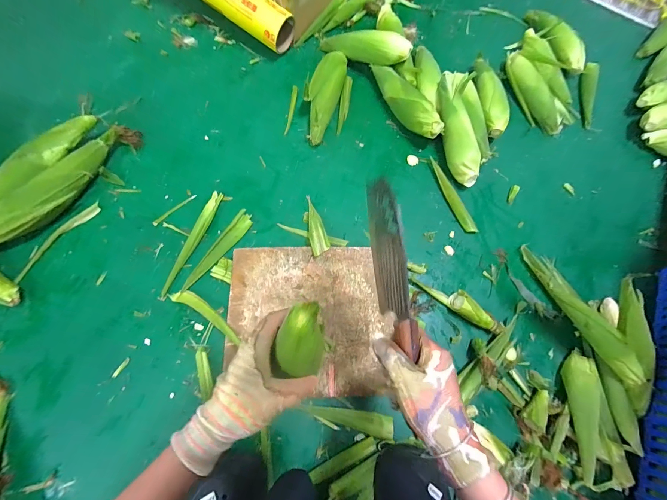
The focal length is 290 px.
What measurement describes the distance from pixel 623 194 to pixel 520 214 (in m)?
0.299

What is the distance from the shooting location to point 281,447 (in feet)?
1.477

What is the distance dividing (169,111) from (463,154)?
66.6 centimetres

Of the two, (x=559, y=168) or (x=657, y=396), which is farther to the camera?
(x=559, y=168)

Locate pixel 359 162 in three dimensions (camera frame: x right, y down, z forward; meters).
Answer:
(0.058, -0.198, 0.651)

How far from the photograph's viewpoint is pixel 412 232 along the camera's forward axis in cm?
59.8

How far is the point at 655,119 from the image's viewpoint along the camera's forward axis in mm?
694

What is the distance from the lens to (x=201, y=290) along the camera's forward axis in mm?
524

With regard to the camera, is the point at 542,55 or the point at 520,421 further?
the point at 542,55

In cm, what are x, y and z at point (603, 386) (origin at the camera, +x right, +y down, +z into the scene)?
(47.8, 24.1, 50.7)

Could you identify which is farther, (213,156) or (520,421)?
(213,156)

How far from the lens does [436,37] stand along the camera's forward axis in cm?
82.5

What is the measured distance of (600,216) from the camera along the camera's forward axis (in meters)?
0.667

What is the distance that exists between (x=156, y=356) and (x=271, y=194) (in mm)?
368

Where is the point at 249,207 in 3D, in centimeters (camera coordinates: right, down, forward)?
(-17.6, -8.8, 59.9)

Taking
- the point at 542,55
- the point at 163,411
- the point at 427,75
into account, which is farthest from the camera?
the point at 542,55

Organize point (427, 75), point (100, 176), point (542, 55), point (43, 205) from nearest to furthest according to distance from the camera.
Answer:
1. point (43, 205)
2. point (100, 176)
3. point (427, 75)
4. point (542, 55)

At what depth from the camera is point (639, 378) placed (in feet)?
1.554

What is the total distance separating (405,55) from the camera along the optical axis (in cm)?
68.0

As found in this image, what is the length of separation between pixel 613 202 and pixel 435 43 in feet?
2.032

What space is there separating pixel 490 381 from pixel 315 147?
581mm

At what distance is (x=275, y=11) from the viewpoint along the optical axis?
0.664 m

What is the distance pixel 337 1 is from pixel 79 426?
1116 millimetres
